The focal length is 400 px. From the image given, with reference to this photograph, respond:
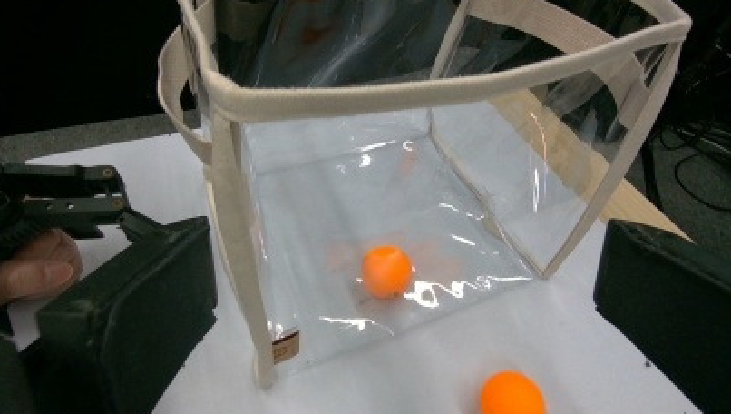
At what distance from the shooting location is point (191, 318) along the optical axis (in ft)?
0.249

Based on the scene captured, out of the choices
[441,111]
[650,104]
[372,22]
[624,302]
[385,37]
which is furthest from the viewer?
[441,111]

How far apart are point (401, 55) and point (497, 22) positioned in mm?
80

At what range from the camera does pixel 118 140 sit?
1114 mm

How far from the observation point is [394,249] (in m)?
0.303

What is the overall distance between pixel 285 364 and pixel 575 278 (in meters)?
0.252

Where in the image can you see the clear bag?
(423, 89)

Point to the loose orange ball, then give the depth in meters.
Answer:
(512, 400), 0.243 meters

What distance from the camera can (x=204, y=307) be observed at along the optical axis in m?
0.080

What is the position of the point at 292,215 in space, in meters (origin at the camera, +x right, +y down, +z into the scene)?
(-0.066, 0.007, 0.362)

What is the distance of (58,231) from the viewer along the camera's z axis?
0.252m

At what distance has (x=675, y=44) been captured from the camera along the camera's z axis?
0.198 meters

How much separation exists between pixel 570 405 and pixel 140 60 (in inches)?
45.60

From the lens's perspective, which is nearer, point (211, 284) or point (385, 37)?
point (211, 284)

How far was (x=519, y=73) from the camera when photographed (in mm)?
145

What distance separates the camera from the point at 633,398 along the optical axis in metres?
0.279

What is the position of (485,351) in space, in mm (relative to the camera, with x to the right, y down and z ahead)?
(90, 108, 294)

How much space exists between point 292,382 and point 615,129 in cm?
27.2

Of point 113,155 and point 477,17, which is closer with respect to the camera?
point 477,17
